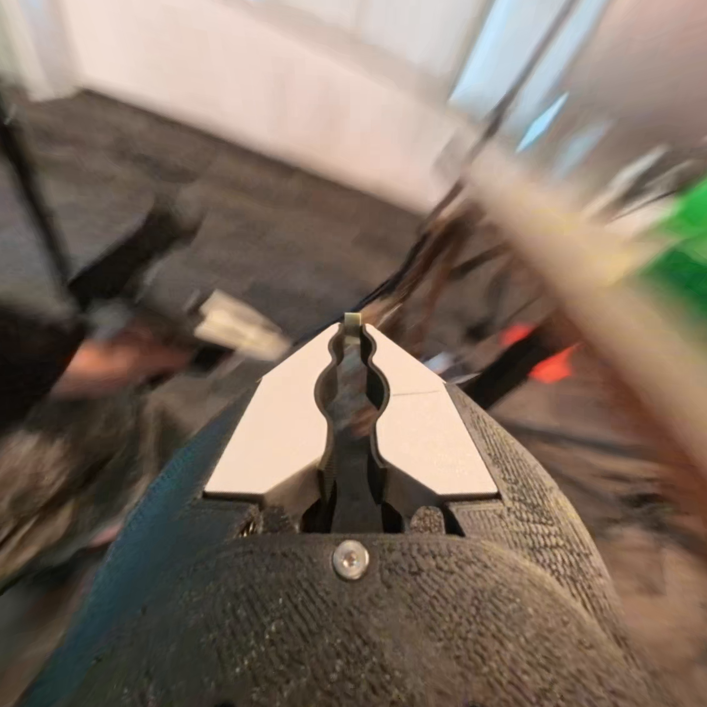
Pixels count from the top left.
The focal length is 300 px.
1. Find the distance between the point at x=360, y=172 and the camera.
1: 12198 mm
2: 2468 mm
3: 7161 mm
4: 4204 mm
2
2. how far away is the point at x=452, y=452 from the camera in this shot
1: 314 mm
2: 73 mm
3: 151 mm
2
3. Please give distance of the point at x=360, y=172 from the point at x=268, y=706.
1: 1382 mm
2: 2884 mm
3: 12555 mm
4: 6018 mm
2
